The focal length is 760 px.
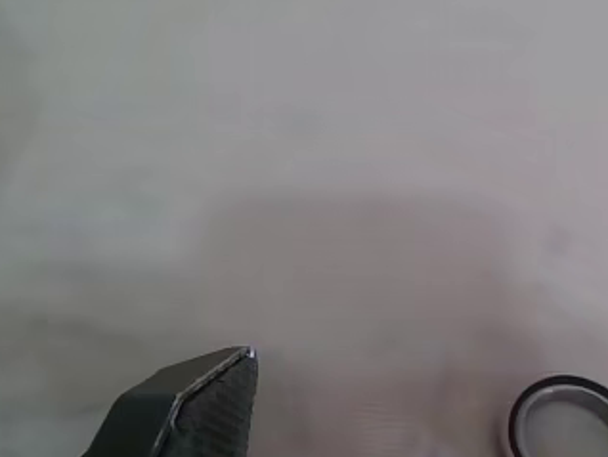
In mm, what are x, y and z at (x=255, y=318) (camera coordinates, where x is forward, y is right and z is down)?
(117, -7, 14)

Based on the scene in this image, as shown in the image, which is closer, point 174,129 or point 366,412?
point 366,412

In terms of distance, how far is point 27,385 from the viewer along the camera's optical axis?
11.0 cm

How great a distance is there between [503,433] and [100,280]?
2.58 inches

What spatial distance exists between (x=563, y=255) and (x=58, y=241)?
82 mm

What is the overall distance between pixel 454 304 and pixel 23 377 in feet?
0.211

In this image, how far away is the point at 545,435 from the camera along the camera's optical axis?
0.341 ft

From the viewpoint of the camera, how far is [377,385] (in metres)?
0.110

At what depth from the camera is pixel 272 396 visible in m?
0.109

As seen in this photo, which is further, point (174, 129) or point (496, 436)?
point (174, 129)

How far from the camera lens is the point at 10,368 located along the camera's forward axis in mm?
112

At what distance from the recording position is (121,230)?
0.127 metres

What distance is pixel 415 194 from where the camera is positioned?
13.3 centimetres

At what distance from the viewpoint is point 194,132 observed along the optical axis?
0.460 feet

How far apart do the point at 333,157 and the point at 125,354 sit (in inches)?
1.99

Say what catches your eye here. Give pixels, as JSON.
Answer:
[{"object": "small ring", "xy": [576, 440]}]

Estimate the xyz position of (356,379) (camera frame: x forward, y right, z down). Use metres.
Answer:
(0.111, 0.008, 0.022)
